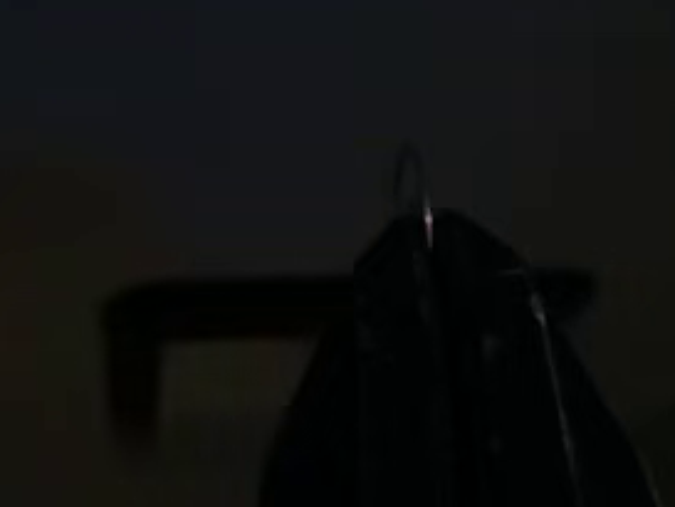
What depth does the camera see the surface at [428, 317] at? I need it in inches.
3.5in
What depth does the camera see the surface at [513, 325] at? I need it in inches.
3.4in
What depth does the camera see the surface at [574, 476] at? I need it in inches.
3.0in
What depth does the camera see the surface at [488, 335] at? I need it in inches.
3.4in
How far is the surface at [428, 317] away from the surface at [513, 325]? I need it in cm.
0.8cm
